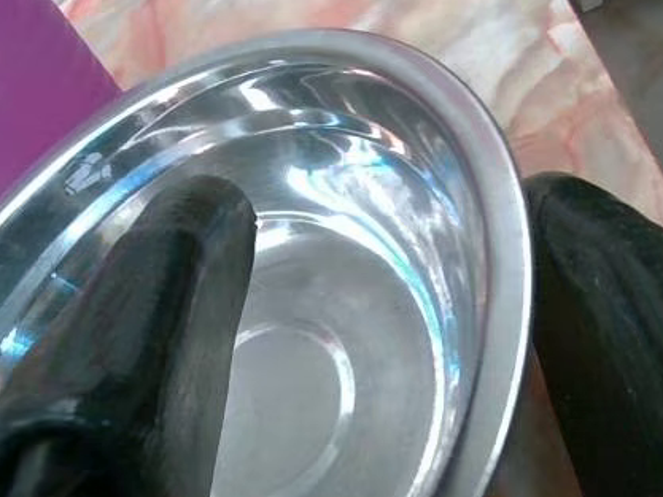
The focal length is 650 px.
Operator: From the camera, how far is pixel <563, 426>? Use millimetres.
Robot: 80
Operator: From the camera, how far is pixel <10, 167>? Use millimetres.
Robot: 180
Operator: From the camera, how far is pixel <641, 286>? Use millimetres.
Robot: 63
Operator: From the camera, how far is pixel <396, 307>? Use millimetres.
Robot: 129
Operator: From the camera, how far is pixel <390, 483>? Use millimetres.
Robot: 114
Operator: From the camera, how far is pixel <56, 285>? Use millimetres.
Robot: 164
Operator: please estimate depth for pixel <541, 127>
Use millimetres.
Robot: 156
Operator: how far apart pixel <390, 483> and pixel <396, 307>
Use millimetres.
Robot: 34
